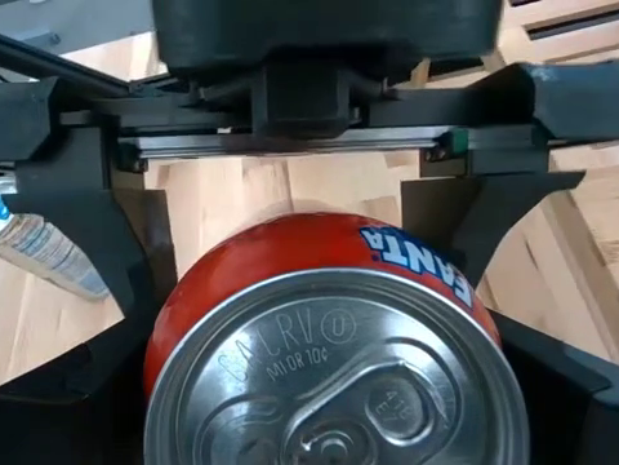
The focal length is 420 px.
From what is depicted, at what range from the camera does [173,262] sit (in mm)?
143

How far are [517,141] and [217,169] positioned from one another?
34.8 cm

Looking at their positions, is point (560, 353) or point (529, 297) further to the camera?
point (529, 297)

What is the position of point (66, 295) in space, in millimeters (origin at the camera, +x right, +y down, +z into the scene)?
(-232, 60, 378)

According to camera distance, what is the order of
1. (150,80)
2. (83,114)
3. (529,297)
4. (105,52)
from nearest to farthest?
1. (83,114)
2. (529,297)
3. (150,80)
4. (105,52)

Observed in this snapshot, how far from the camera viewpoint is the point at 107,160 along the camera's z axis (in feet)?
0.325

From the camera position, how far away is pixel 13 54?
34.5 centimetres

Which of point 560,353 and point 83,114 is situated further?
point 83,114

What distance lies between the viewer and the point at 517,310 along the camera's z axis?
12.78 inches

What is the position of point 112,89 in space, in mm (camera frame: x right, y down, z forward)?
(-190, -138, 388)

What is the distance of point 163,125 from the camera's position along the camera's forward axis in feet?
0.359

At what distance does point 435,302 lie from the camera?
0.067 meters

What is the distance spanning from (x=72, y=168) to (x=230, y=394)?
0.069 meters

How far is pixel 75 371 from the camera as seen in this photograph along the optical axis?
2.43 inches

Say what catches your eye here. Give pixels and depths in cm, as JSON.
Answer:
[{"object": "lid", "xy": [333, 373], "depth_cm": 6.4}]

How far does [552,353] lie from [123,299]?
0.104 metres

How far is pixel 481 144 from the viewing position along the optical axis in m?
0.106

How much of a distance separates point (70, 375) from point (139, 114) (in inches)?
2.86
